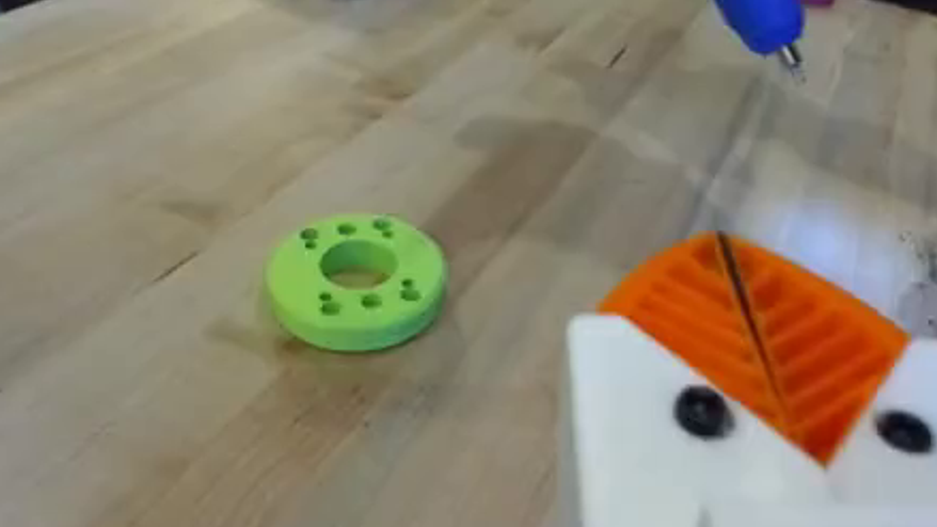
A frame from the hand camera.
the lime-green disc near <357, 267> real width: 8.6 centimetres.
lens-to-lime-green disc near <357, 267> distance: 41.3 centimetres.
